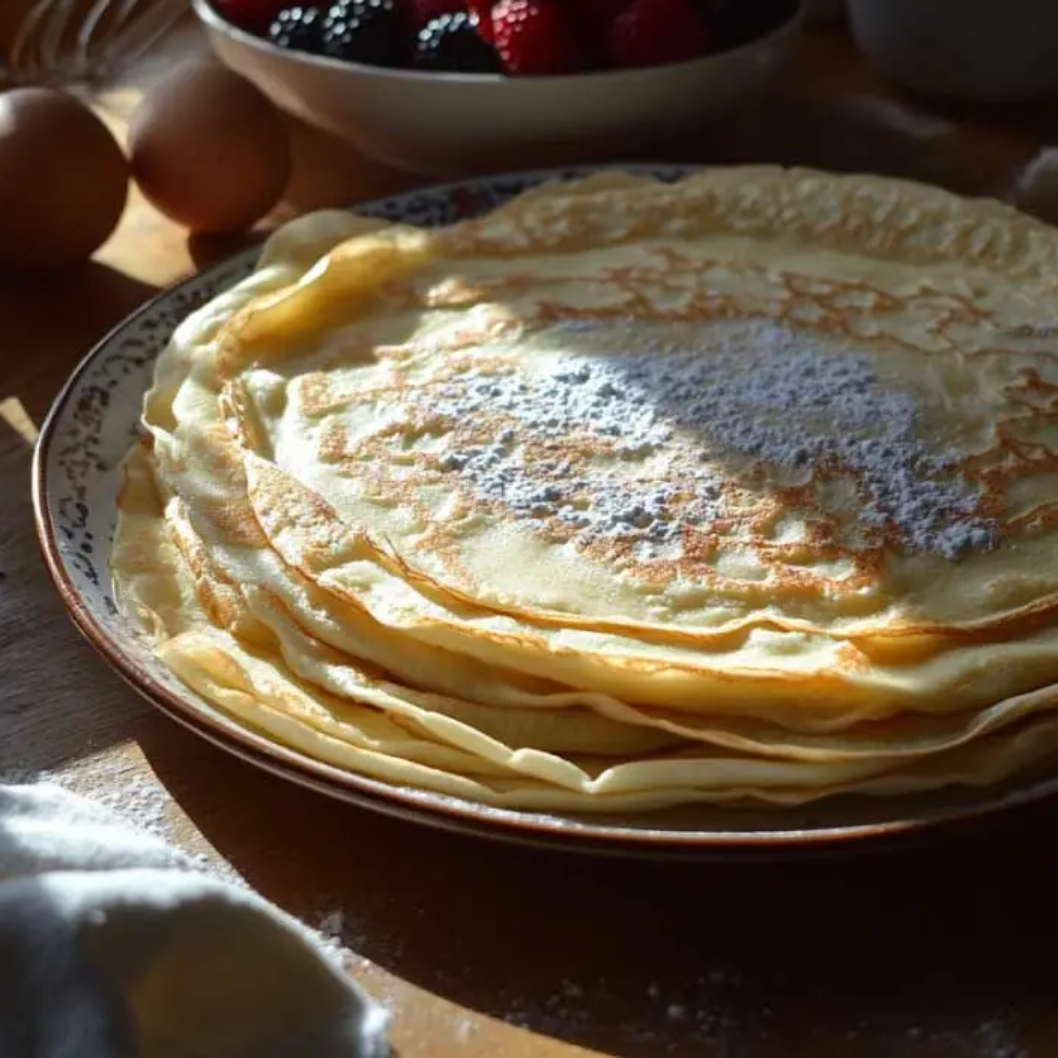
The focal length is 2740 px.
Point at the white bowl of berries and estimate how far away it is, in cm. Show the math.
Location: (510, 42)
Edge pixels: (217, 53), (797, 30)
Span in pixels = √((797 − 217)² + (53 − 30)²) = 580 px
True span ≈ 16.5 cm
Distance from the camera = focal length × true span ÷ span in pixels = 2740 × 16.5 ÷ 580 = 77.9 cm
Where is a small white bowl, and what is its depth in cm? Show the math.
Location: (493, 101)
Edge pixels: (217, 53), (764, 90)
Span in pixels = √((764 − 217)² + (90 − 53)²) = 548 px
True span ≈ 15.6 cm
Distance from the camera = focal length × true span ÷ span in pixels = 2740 × 15.6 ÷ 548 = 78.0 cm
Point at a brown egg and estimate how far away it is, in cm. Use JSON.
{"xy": [35, 179], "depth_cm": 73.2}
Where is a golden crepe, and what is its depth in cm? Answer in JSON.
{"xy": [690, 492], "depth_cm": 61.6}
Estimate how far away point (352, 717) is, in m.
0.566
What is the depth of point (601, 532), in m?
0.602
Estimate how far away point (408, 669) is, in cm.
57.1
